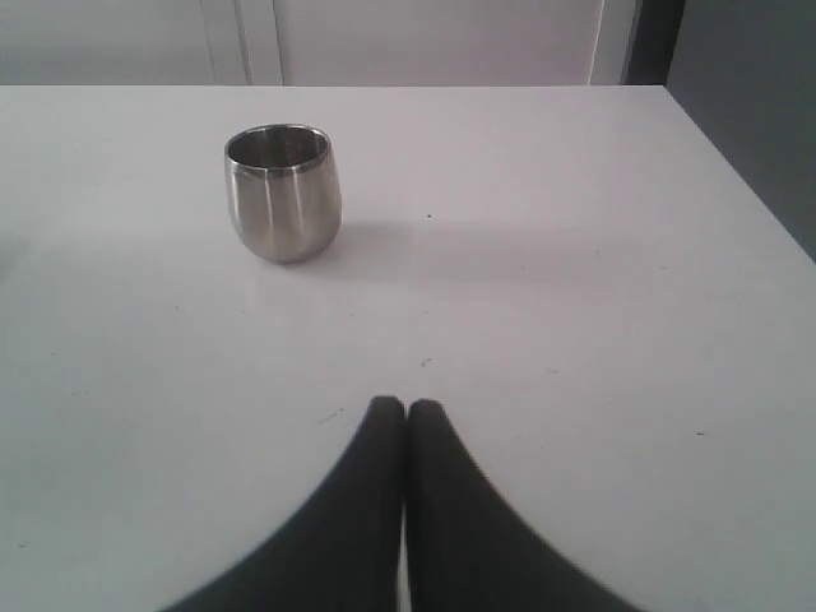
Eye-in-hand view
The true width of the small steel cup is 70 millimeters.
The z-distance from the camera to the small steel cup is 386 millimeters.
